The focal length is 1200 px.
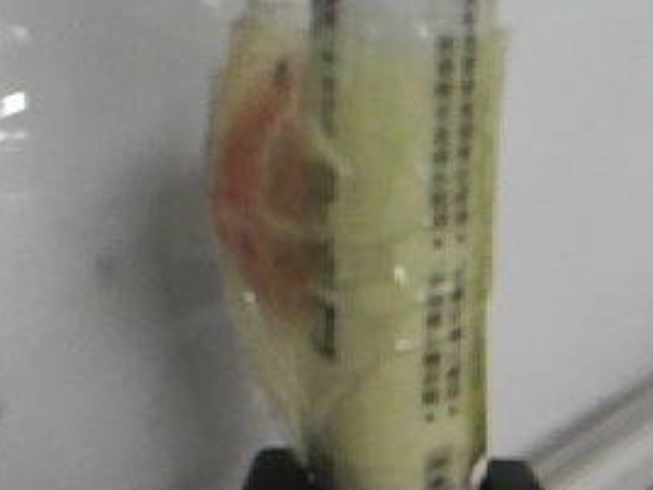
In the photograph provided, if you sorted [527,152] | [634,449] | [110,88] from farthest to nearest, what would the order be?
[634,449]
[527,152]
[110,88]

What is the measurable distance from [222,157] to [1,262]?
1.67 inches

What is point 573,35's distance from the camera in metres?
0.173

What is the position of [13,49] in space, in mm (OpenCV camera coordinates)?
(-35, -22, 137)

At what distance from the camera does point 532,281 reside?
0.180m

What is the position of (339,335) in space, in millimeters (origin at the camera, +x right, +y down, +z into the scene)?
(1, 8, 106)

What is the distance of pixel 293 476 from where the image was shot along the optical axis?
107 millimetres

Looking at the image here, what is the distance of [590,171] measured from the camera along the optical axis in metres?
0.181

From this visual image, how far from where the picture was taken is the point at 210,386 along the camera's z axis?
6.24 inches

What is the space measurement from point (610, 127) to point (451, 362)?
0.085 metres

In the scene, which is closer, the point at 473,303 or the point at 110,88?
the point at 473,303

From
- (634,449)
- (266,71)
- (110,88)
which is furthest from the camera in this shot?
(634,449)

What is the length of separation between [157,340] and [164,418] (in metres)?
0.011

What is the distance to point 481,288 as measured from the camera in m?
0.107

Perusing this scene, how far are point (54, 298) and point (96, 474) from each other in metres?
0.024

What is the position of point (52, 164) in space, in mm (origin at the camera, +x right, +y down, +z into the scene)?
(-32, -9, 142)

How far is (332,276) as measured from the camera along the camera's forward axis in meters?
0.104

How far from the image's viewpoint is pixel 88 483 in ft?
0.504

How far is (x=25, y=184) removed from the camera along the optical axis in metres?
0.141

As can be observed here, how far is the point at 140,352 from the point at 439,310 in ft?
0.194

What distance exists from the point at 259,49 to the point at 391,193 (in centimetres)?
1.8

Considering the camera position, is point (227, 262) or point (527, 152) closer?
point (227, 262)

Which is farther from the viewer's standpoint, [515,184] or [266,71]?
[515,184]
